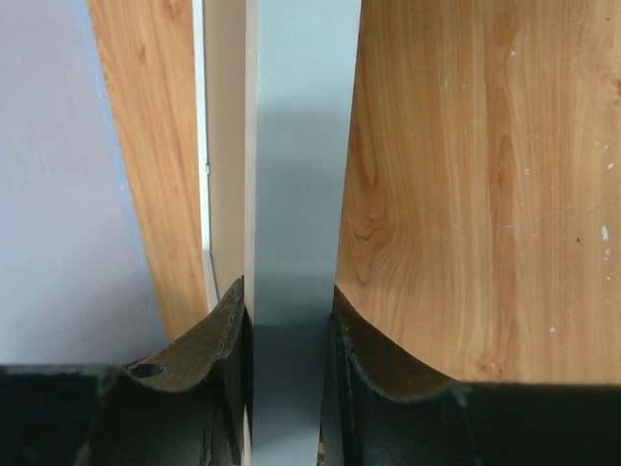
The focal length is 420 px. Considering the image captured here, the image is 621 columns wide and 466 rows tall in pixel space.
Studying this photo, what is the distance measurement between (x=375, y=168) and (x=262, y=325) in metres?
0.236

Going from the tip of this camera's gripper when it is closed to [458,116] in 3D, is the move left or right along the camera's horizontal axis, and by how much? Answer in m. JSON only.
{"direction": "right", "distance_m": 0.103}

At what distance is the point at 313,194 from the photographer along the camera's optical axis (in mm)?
92

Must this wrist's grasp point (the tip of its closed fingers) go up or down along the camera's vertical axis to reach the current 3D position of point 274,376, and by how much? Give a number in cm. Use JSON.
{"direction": "down", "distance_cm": 1.8}

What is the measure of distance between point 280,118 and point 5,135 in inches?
18.50

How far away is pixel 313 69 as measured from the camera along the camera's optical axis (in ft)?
0.271

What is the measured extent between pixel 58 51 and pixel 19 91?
66 millimetres

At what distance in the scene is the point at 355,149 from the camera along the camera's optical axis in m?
0.324

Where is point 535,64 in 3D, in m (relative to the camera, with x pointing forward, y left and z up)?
(0.241, -0.126, 0.095)

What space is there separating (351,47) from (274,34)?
0.60 inches

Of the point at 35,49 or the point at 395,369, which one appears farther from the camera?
the point at 35,49

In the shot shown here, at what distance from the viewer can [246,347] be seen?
10.4 cm

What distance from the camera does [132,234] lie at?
54.2 cm

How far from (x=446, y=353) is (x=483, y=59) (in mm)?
209

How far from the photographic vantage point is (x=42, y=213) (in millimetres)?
456

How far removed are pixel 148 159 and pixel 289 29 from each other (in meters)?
0.450

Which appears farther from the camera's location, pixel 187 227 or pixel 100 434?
pixel 187 227

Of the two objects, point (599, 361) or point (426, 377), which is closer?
point (426, 377)

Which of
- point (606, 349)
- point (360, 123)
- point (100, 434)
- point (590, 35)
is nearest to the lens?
point (100, 434)

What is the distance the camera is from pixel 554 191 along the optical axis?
25.4cm

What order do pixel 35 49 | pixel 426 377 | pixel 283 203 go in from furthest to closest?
pixel 35 49 → pixel 283 203 → pixel 426 377

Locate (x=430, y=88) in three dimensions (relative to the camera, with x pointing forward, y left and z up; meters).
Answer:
(0.279, -0.078, 0.094)

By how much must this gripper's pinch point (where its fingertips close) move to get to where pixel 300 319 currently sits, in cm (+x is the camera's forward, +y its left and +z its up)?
(-4.6, -0.6, -0.2)

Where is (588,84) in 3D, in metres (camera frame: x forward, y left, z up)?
(0.230, -0.149, 0.079)

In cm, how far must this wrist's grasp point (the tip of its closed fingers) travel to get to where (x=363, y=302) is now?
22.2

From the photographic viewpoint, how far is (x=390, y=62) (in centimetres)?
28.9

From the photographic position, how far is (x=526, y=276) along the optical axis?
0.277 metres
